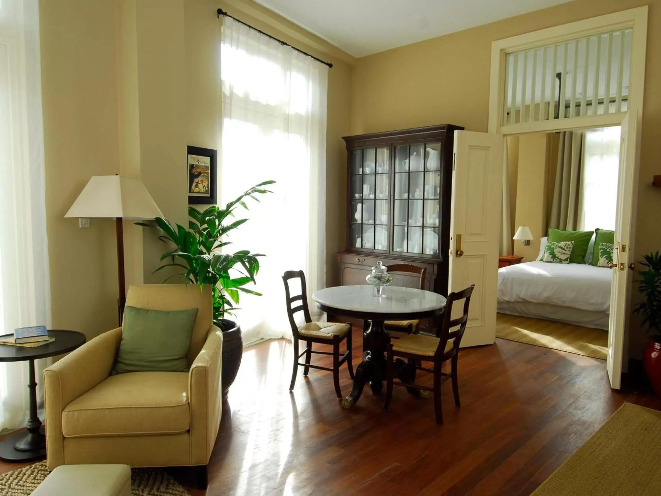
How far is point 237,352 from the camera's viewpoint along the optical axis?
3.27 meters

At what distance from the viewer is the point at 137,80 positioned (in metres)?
3.20

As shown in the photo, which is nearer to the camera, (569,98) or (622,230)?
(622,230)

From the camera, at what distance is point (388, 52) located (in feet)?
18.0

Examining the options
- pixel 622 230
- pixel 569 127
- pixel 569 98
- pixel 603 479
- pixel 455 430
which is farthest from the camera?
pixel 569 98

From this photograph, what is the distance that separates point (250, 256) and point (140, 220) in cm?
85

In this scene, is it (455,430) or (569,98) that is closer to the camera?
(455,430)

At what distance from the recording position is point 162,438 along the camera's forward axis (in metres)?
2.15

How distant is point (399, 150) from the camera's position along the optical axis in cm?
498

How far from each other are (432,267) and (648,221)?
74.1 inches

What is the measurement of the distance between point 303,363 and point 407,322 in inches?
38.4

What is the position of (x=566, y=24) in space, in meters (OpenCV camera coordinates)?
(2.16, -2.05, 4.19)

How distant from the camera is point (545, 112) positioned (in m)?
4.95

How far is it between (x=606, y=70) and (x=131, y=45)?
397 centimetres

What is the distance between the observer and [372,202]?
5.25 m

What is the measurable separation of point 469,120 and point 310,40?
75.0 inches

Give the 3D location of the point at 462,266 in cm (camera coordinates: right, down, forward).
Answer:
(127, 18, 443)

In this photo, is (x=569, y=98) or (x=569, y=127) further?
(x=569, y=98)

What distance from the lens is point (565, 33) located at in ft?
13.8

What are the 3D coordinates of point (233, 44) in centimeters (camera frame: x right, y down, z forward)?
(-87, -182, 412)

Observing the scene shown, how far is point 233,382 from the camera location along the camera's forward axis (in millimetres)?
3481

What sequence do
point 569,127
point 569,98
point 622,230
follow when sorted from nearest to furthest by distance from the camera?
point 622,230
point 569,127
point 569,98

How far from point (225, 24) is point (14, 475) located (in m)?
3.62
